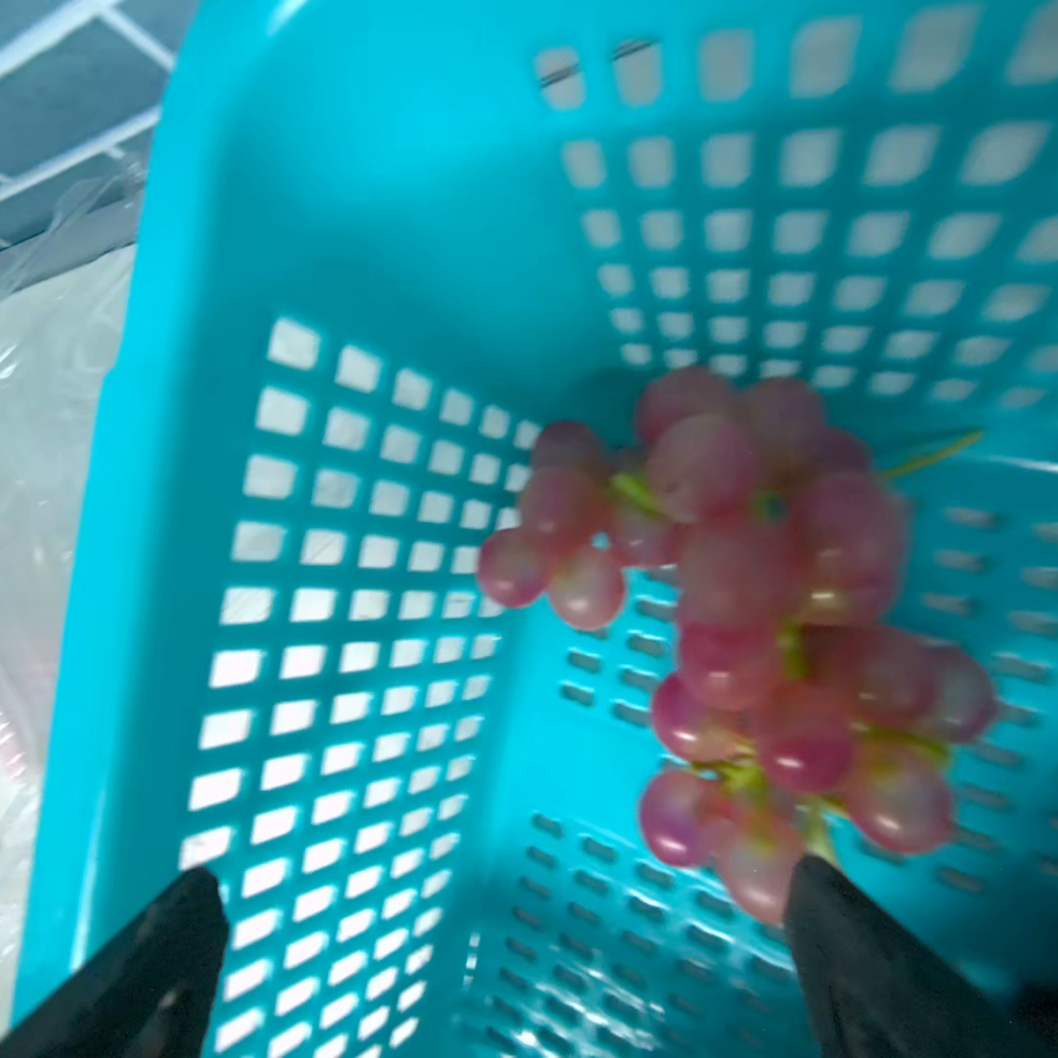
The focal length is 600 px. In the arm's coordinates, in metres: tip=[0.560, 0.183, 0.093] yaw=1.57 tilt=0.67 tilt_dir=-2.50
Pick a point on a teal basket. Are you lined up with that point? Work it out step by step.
Teal basket: pixel (984, 214)
Going straight down, the gripper lands at: (608, 757)
Gap right in the image ~ 0.070 m
Gap up in the image ~ 0.095 m
Image right, in the arm's axes = (cos(yaw), sin(yaw)) = (cos(1.57), sin(1.57)) = (0.001, 1.000)
Image up, in the arm's axes = (-sin(yaw), cos(yaw)) = (-1.000, 0.001)
Move = gap right * image right + gap up * image up = 0.070 * (0.001, 1.000) + 0.095 * (-1.000, 0.001) = (-0.095, 0.070) m
New position = tip + move = (0.560, 0.183) + (-0.095, 0.070) = (0.465, 0.253) m
Distance to move = sqrt((-0.095)**2 + 0.070**2) = 0.118 m
Lined up (within 0.02 m)? 0.118 >= 0.02, so no
